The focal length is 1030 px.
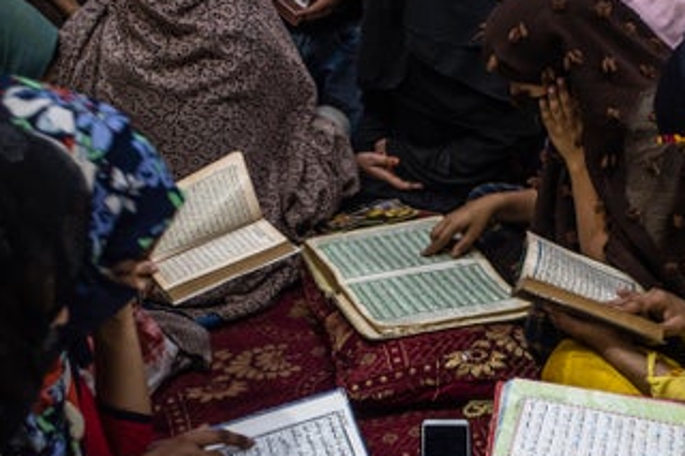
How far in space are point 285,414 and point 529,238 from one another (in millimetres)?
653

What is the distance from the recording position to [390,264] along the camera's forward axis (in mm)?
2516

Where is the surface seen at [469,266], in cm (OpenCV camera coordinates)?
(31, 9, 250)

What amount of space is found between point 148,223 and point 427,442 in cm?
69

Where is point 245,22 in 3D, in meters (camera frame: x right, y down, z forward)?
(-0.24, -0.52, 2.77)

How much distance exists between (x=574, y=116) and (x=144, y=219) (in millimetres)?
1060

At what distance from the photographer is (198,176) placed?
2.68 metres

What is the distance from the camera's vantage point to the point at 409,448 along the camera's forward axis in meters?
1.97

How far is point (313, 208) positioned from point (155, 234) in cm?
126

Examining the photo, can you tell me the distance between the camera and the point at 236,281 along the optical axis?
2556mm

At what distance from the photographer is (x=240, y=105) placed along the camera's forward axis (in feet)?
9.13

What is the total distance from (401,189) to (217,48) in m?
0.65

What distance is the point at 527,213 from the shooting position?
101 inches

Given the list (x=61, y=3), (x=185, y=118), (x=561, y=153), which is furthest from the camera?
(x=61, y=3)

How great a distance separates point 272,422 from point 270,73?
129 cm

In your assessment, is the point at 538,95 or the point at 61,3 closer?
the point at 538,95

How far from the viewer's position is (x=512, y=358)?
216 cm

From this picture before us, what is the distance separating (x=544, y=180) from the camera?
2342 mm

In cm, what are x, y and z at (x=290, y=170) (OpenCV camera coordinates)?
(-14, -15, 286)

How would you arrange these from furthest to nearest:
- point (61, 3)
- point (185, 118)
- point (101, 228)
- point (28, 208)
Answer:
1. point (61, 3)
2. point (185, 118)
3. point (101, 228)
4. point (28, 208)

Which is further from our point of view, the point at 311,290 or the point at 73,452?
the point at 311,290

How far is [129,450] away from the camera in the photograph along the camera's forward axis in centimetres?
171

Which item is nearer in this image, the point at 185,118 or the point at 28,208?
the point at 28,208
